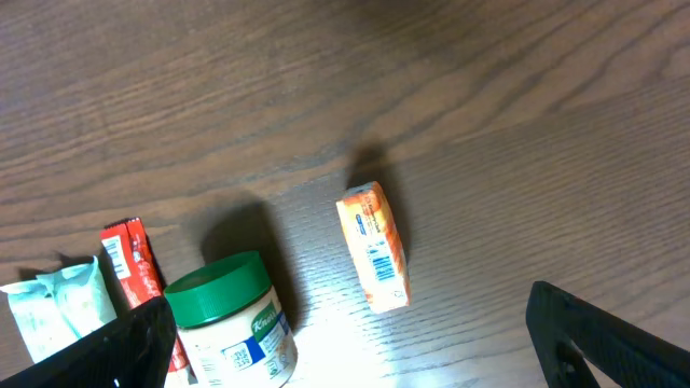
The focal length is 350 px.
The camera is separated from the red pack by 26.8cm.
From the hand's current position, the orange box at (368,222) is to the right.
To center on the jar, the arm must translate left.
In end-effector coordinates, the vertical delta from the gripper's pointing axis to the jar is 9.0cm down.
To bring the tool in line with the red pack, nudge it left.
